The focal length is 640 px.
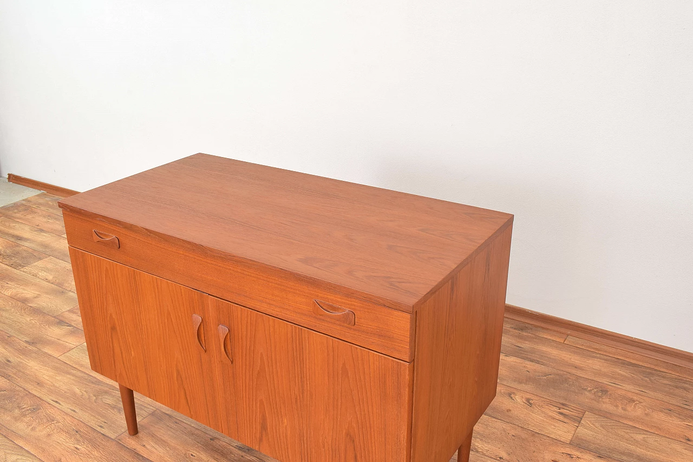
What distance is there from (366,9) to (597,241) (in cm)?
122

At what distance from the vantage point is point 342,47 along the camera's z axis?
8.46 ft

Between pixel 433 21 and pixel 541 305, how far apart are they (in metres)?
1.16

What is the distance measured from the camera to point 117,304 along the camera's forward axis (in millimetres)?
1748

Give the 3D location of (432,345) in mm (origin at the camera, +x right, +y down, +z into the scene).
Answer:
(179, 239, 1335)

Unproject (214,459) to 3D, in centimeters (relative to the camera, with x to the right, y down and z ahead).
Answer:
(-40, 69, 193)

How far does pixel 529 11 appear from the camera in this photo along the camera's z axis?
6.99ft

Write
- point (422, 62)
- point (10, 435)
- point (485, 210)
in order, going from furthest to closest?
point (422, 62)
point (10, 435)
point (485, 210)

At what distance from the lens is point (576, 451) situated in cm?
191

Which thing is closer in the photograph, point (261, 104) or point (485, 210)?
point (485, 210)

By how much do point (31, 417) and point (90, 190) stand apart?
0.85 meters

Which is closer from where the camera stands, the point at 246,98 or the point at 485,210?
the point at 485,210

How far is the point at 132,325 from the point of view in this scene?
1.74 m

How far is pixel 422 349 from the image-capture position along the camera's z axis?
1.29 meters

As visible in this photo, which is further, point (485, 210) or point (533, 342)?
point (533, 342)

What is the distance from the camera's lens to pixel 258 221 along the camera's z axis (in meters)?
1.61

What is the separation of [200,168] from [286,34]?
3.15 feet

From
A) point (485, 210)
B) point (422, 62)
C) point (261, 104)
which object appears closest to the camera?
point (485, 210)

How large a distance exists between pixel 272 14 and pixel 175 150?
98 cm

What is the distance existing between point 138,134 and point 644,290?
2.57 metres

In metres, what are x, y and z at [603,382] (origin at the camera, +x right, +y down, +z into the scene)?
(0.89, 0.52, 2.22)

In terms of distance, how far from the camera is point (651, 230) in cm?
219

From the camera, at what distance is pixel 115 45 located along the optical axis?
3.33 m
